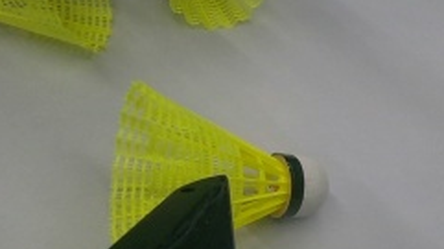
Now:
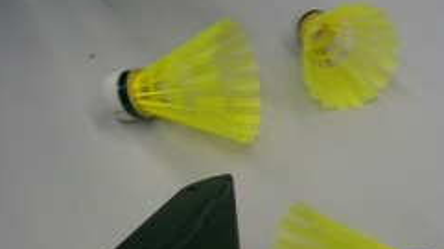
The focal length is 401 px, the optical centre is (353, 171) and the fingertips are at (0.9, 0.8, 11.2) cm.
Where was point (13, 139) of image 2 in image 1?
out of view
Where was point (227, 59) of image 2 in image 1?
out of view
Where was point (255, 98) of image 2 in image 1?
[103, 7]
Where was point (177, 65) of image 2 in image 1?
out of view
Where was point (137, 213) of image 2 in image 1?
out of view
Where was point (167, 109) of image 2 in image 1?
out of view
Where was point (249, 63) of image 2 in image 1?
out of view
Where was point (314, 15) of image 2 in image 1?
out of view
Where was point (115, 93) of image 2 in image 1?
out of view
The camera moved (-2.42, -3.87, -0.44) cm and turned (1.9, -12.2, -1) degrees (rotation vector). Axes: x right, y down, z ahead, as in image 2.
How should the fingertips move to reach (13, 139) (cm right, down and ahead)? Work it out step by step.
Match in image 1: out of view, so can't triangulate
Estimated depth ≈ 20.6 cm
Right of the camera ≈ -17.7 cm
Down from the camera ≈ -1.7 cm
Offset = (right, down, depth) − fingertips = (-17.7, -1.7, 20.6) − (0.9, 0.8, 11.2) = (-18.6, -2.5, 9.4) cm
Between the fingers? no
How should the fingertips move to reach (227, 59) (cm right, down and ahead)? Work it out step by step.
Match in image 1: out of view, so can't triangulate
Estimated depth ≈ 20.8 cm
Right of the camera = (x − centre x) × depth / focal length = (227 − 353) × 20.8 / 401 = -6.5 cm
Down from the camera = (y − centre y) × depth / focal length = (59 − 171) × 20.8 / 401 = -5.8 cm
Offset = (right, down, depth) − fingertips = (-6.5, -5.8, 20.8) − (0.9, 0.8, 11.2) = (-7.4, -6.6, 9.6) cm
Between the fingers? no
